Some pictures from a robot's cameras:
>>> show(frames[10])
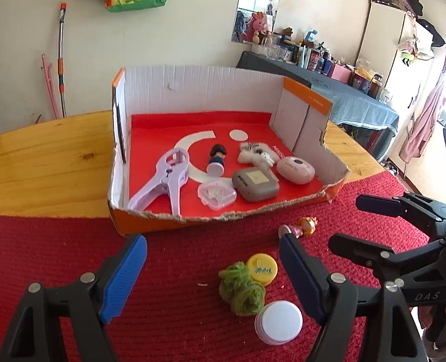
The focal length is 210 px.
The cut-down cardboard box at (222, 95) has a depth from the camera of 32.9 centimetres.
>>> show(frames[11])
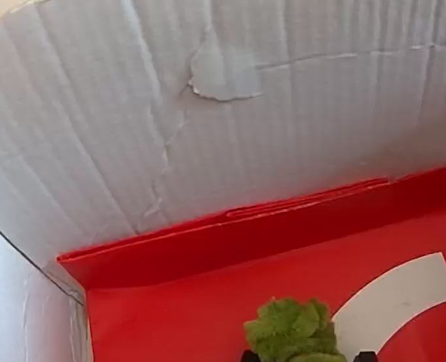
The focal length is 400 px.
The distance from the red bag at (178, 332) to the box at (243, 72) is 8.8 centimetres.
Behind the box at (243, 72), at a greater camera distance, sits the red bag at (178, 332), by 3.6 centimetres.
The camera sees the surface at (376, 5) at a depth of 8.4 centimetres.
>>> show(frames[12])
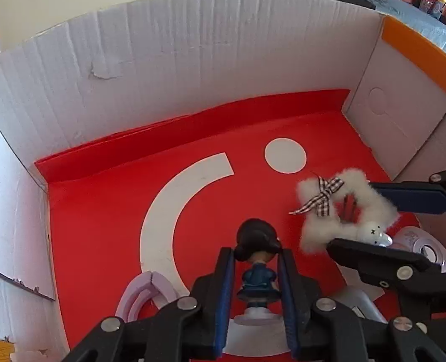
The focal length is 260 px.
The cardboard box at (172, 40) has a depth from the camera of 12.6 centimetres.
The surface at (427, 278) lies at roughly 6.7 centimetres from the camera.
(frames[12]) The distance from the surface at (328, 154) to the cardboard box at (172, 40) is 13.9 centimetres.
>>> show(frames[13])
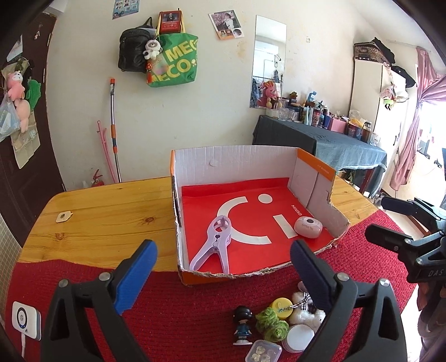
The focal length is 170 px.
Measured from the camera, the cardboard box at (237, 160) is 34.9 centimetres away.
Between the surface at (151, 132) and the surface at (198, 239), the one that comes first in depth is the surface at (198, 239).
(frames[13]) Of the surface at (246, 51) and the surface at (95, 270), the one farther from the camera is the surface at (246, 51).
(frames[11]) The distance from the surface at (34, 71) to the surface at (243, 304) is 9.8 centimetres.
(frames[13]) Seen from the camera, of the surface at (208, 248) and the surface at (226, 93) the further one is the surface at (226, 93).
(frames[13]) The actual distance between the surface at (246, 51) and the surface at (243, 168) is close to 118.9 centimetres.
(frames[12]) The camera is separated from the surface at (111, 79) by 12.8 centimetres.
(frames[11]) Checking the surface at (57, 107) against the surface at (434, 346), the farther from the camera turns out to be the surface at (434, 346).
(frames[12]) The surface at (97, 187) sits 16.2 centimetres from the camera.
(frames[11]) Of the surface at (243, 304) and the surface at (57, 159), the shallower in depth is the surface at (57, 159).
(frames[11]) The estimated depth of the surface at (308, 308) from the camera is 9.8 centimetres.
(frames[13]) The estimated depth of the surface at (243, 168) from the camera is 36.1 centimetres.
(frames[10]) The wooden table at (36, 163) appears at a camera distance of 22.5 centimetres.
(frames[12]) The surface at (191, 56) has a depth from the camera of 13.8 centimetres.
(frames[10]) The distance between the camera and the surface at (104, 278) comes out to 6.7 centimetres.
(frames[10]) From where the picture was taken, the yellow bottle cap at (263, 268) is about 16.6 centimetres away.
